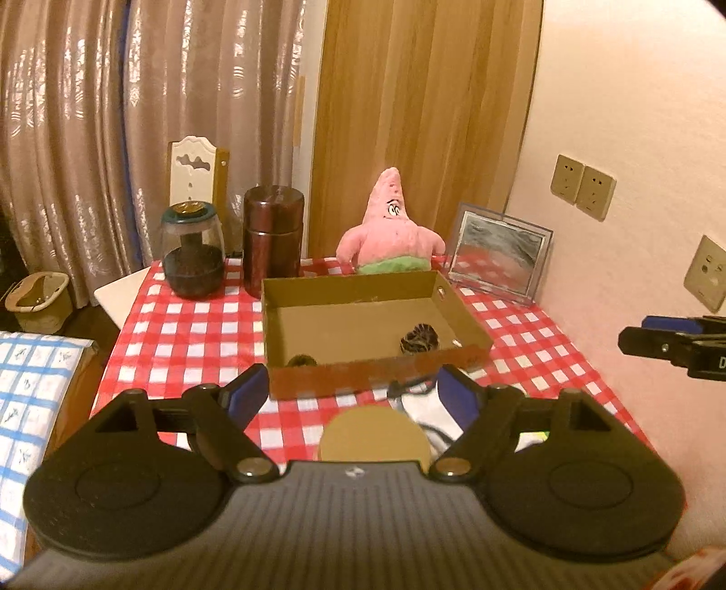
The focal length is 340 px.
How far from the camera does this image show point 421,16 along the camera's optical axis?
506mm

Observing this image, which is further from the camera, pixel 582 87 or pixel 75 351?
pixel 75 351

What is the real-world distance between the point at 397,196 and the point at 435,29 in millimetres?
378

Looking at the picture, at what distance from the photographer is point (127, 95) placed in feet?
3.46

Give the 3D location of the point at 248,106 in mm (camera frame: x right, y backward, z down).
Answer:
(-445, -1235, -762)

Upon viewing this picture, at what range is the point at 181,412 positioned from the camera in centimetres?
8.4

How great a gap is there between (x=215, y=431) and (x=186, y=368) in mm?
440

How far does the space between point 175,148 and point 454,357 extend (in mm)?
1204

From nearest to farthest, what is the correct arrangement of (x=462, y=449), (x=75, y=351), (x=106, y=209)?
(x=462, y=449) < (x=75, y=351) < (x=106, y=209)

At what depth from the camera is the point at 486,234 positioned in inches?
26.64

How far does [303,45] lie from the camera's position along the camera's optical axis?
42.75 inches

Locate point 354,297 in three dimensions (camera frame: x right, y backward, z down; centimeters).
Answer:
(0.0, -62.5, 2.0)

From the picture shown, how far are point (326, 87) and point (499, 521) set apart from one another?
26.65 inches

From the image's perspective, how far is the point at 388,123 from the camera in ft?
2.08

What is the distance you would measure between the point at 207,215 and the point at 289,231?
0.15 m

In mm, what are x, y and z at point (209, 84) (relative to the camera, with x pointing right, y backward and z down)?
(-618, -1163, -868)

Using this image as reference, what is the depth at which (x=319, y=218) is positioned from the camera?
72.0 cm

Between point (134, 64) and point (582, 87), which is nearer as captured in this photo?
point (582, 87)

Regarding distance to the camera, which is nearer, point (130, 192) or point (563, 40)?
point (563, 40)

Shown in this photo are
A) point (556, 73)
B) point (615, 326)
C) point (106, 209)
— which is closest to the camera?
point (615, 326)

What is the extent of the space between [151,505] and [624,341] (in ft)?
0.80

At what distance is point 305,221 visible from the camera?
732mm

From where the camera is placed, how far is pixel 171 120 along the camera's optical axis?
118.9 centimetres
